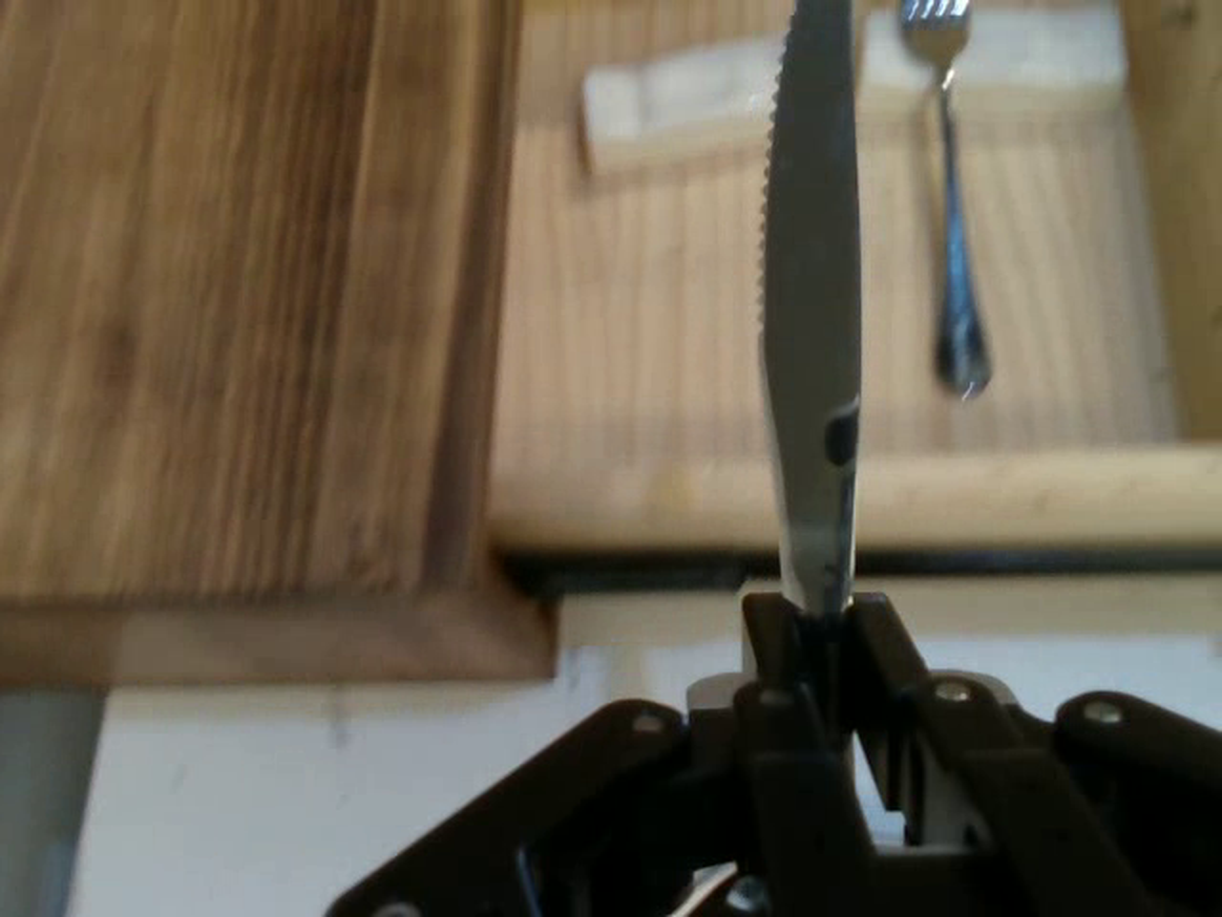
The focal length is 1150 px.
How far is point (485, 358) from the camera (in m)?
0.361
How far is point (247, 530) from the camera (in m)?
0.350
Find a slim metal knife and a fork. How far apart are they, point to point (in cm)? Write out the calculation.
Slim metal knife: at (812, 239), depth ≈ 14.6 cm
Fork: at (965, 373), depth ≈ 44.8 cm
Gap across the image ≈ 11.1 cm
Depth gap = 44.8 - 14.6 = 30.2 cm
Straight-line distance = √(gap across the image² + depth gap²) = √(11.1² + 30.2²) = 32.2 cm
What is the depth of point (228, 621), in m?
0.369
